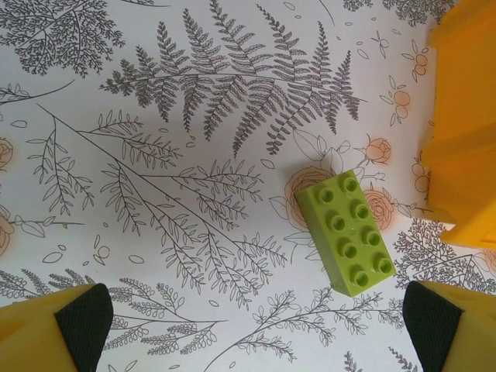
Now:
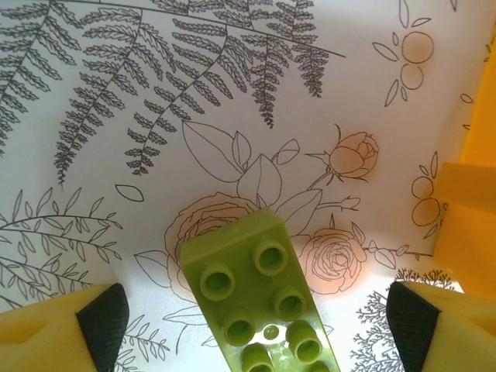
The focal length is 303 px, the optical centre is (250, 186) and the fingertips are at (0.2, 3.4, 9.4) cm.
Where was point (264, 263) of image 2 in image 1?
[348, 187]
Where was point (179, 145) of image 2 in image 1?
[291, 140]
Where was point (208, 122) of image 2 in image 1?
[305, 130]
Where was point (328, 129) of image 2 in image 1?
[363, 136]
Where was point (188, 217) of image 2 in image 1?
[296, 178]
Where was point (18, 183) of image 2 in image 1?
[214, 156]
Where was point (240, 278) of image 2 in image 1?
[335, 196]
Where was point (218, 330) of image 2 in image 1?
[325, 226]
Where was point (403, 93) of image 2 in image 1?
[398, 119]
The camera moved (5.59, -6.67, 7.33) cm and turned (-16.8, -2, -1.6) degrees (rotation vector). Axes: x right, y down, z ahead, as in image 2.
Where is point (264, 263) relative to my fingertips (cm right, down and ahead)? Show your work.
In image 1: (348, 187)
Lens distortion: small
Without the rotation = (348, 187) rotated by (16.8, 2, 1.6) degrees = (366, 98)
Shift in y = 98 − 263 = -165 px
Pixels from centre = 98 − 186 = -88 px
Depth = (focal length × move down − pixels from centre × move ahead) / shift = (303 × (-6.67) − (-88) × 7.33) / (-165) = (-2021.01 − (-645.04)) / (-165) = -1375.97 / (-165) = 8.3 cm
Right of the camera = (x − centre x) × depth / focal length = (264 − 250) × 8.3 / 303 = 0.4 cm
Down from the camera = (y − centre y) × depth / focal length = (263 − 186) × 8.3 / 303 = 2.1 cm
Offset = (right, down, depth) − fingertips = (0.4, 2.1, 8.3) − (0.2, 3.4, 9.4) = (0.2, -1.3, -1.1) cm
Is that point where the fingertips would close? maybe
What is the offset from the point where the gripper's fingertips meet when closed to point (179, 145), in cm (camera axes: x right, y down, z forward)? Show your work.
In image 1: (291, 140)
Lens distortion: small
Without the rotation = (291, 140) rotated by (16.8, 2, 1.6) degrees = (309, 43)
Shift in x = 309 − 179 = 130 px
Pixels from centre = 309 − 250 = 59 px
Depth = (focal length × move right − pixels from centre × move ahead) / shift = (303 × 5.59 − 59 × 7.33) / 130 = (1693.77 − 432.47) / 130 = 1261.3 / 130 = 9.7 cm
Right of the camera = (x − centre x) × depth / focal length = (179 − 250) × 9.7 / 303 = -2.3 cm
Down from the camera = (y − centre y) × depth / focal length = (145 − 186) × 9.7 / 303 = -1.3 cm
Offset = (right, down, depth) − fingertips = (-2.3, -1.3, 9.7) − (0.2, 3.4, 9.4) = (-2.5, -4.7, 0.3) cm
Is that point where the fingertips would close? no
